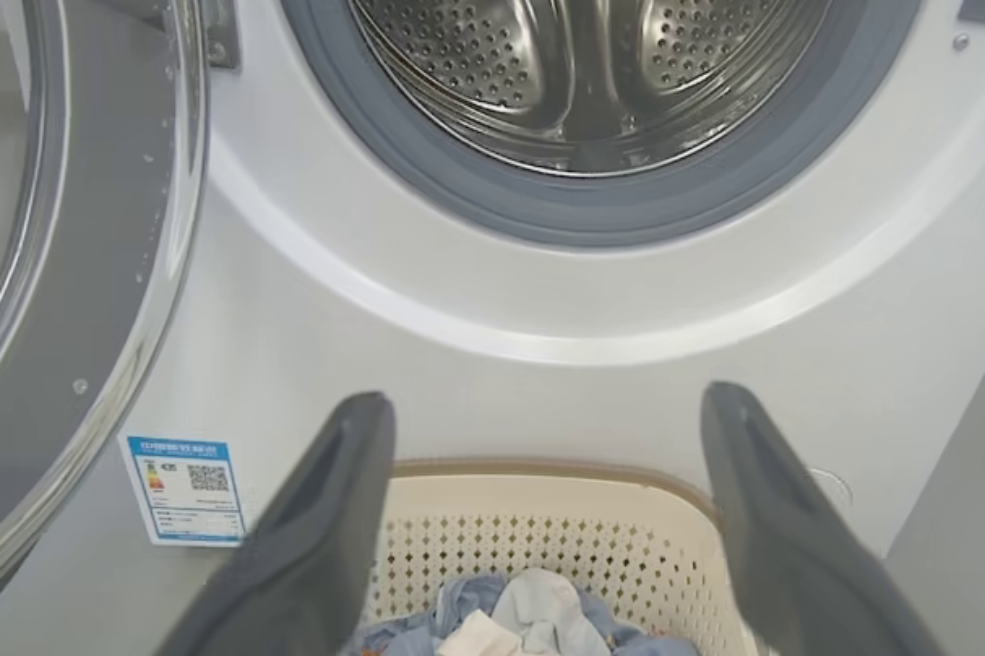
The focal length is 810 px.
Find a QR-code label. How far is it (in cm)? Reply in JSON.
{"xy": [184, 474], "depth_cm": 52.4}
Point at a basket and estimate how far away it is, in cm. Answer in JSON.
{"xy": [615, 526], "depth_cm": 54.3}
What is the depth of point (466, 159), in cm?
44.3
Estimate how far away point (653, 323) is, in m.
0.497
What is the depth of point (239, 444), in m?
0.511
